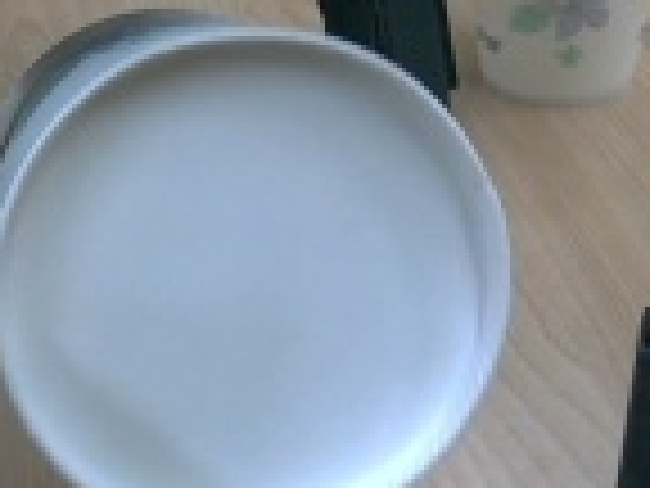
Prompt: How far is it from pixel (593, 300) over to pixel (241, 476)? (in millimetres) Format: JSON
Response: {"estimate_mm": 193}

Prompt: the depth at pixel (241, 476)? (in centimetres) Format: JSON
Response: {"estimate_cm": 10.7}

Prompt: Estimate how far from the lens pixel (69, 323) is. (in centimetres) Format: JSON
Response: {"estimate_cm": 10.1}

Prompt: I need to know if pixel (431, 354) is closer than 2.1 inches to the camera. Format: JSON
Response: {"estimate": false}

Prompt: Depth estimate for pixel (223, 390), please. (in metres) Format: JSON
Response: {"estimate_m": 0.106}

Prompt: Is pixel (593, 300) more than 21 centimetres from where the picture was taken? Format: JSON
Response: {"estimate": true}

